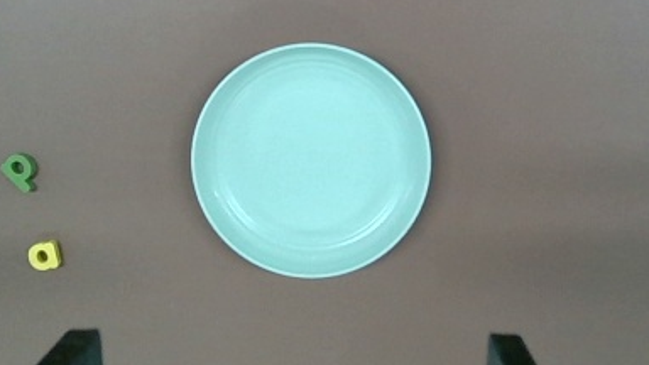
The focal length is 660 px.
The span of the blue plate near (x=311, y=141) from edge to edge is 19.9 centimetres.
